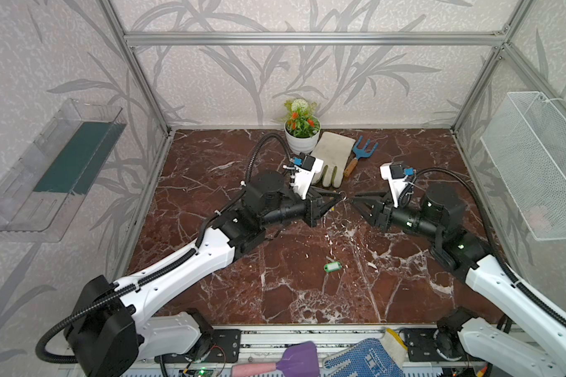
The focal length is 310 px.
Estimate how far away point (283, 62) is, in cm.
106.6
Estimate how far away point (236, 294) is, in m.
0.834
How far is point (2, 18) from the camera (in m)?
0.597
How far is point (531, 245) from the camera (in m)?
0.892
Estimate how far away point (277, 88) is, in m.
1.149
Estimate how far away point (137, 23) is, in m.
0.949
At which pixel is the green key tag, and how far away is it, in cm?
(330, 267), 88.0 cm
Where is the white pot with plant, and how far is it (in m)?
(302, 125), 1.028 m
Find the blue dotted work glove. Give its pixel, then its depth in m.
(379, 362), 0.724 m
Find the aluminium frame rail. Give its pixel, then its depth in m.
(131, 37), 0.959 m
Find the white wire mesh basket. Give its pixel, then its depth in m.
(550, 194), 0.795 m
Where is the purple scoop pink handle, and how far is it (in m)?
(300, 361), 0.726 m
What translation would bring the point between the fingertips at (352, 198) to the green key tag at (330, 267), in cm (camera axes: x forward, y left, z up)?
15.9, 3.5, -22.0
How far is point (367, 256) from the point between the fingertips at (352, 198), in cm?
28.0
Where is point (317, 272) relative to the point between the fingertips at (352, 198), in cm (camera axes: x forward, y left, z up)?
15.4, 7.2, -23.3
